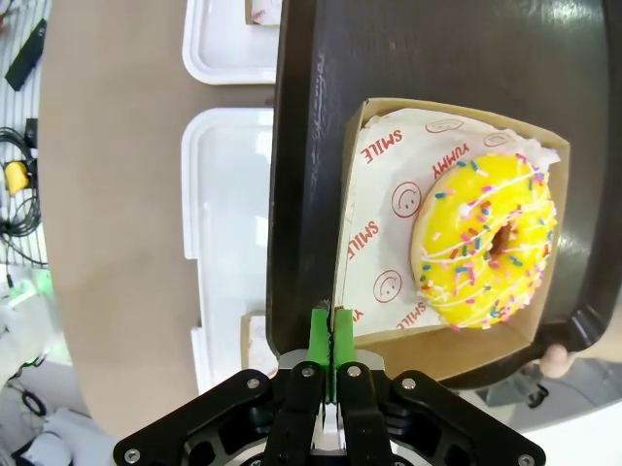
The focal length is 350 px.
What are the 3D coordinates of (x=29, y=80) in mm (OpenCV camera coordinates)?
(-568, -323, 489)

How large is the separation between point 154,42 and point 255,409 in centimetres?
44.5

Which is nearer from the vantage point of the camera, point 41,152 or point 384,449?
point 384,449

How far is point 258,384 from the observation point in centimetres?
9.9

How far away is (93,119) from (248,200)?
245 millimetres

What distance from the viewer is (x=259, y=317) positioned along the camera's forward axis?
17.86 inches

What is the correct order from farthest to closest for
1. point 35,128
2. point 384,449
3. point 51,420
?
point 51,420
point 35,128
point 384,449

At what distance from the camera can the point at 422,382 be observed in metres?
0.10

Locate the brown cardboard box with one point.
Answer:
[437,338]

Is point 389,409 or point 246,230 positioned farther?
point 246,230

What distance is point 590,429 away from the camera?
0.59 meters

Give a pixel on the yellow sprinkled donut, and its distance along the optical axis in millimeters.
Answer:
(457, 267), 145 millimeters

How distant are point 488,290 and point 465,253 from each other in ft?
0.09

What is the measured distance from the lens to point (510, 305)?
15.9 centimetres

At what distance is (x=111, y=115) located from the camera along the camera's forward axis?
0.39 m

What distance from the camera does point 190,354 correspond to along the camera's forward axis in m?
0.48

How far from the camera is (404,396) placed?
0.302 feet

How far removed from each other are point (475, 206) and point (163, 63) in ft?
1.33

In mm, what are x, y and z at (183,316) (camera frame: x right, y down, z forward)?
(-180, 106, 464)
